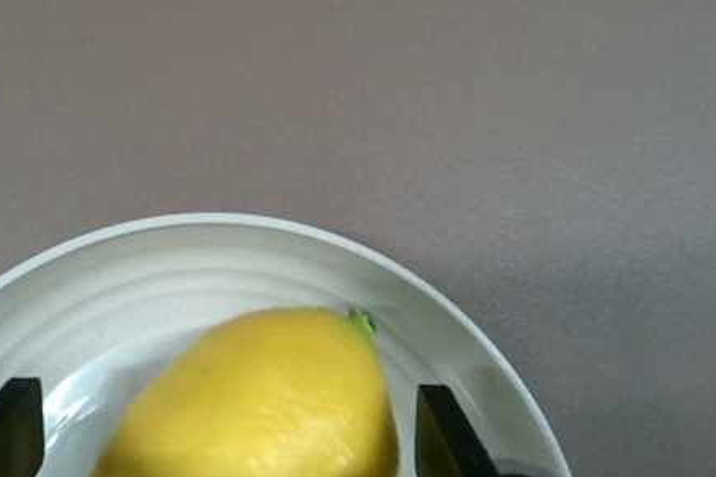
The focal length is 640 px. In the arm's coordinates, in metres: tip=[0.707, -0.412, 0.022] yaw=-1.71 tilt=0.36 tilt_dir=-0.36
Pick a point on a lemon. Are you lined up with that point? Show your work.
Lemon: at (255, 453)
Where the gripper would land: (230, 414)
Offset right in the picture ≈ 0.005 m
Offset up in the picture ≈ -0.003 m
Picture right, in the arm's axes = (cos(yaw), sin(yaw)) = (cos(-1.71), sin(-1.71)) = (-0.139, -0.990)
Picture up, in the arm's axes = (-sin(yaw), cos(yaw)) = (0.990, -0.139)
Move = offset right × picture right + offset up × picture up = 0.005 × (-0.139, -0.990) + (-0.003) × (0.990, -0.139) = (-0.004, -0.005) m
New position = tip + move = (0.707, -0.412) + (-0.004, -0.005) = (0.703, -0.417) m
Length of the move = √((-0.004)² + (-0.005)²) = 0.006 m
Lined up (within 0.02 m)? 0.006 < 0.02, so yes
